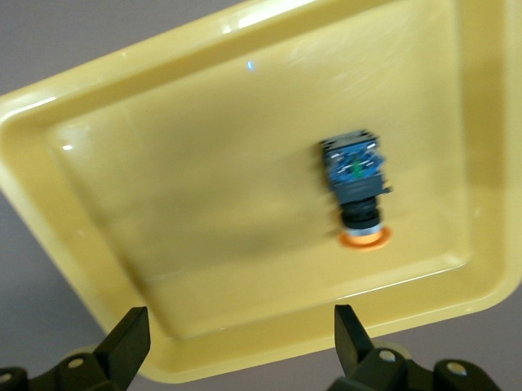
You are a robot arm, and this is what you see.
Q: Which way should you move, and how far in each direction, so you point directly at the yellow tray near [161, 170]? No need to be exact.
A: Left 6 centimetres, then up 7 centimetres
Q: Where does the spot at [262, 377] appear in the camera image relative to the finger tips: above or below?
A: Below
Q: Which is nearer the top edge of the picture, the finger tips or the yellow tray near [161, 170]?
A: The yellow tray near [161, 170]
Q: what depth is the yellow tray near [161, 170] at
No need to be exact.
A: Roughly 23 centimetres
